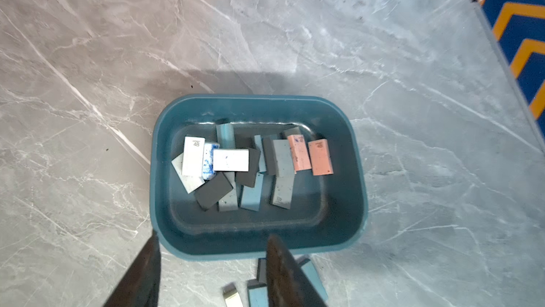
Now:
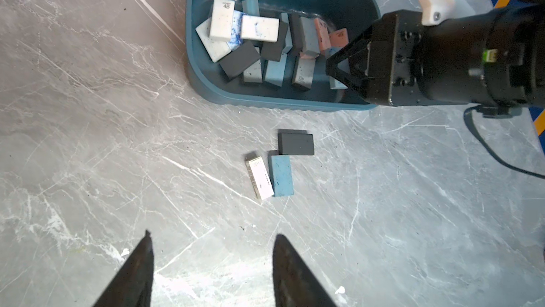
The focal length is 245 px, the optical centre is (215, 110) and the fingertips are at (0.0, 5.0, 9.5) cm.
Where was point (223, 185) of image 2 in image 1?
out of view
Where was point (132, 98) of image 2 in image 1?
[113, 240]
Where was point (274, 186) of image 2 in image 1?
out of view
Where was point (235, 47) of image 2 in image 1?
[210, 177]
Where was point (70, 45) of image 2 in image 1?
[58, 194]
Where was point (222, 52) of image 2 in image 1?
[196, 184]
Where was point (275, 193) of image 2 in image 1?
out of view
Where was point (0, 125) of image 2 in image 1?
out of view
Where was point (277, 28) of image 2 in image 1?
[247, 159]
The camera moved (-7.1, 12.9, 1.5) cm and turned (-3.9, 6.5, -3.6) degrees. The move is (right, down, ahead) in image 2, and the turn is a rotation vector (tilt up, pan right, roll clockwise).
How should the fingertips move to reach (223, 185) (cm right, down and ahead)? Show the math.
Same point in image 1: out of view, so can't triangulate
Depth by eye ~ 27.5 cm
Right of the camera ~ 0.9 cm
Down from the camera ~ 7.9 cm
Offset = (right, down, depth) - fingertips = (0.9, 7.9, 27.5) - (0.0, 5.0, 9.5) = (0.9, 2.9, 18.0) cm
Would the fingertips close on that exact spot? no
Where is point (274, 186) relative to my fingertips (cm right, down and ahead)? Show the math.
Same point in image 1: out of view, so can't triangulate
Depth by eye ~ 28.1 cm
Right of the camera ~ 6.8 cm
Down from the camera ~ 8.1 cm
Offset = (right, down, depth) - fingertips = (6.8, 8.1, 28.1) - (0.0, 5.0, 9.5) = (6.8, 3.1, 18.6) cm
Would the fingertips close on that exact spot? no
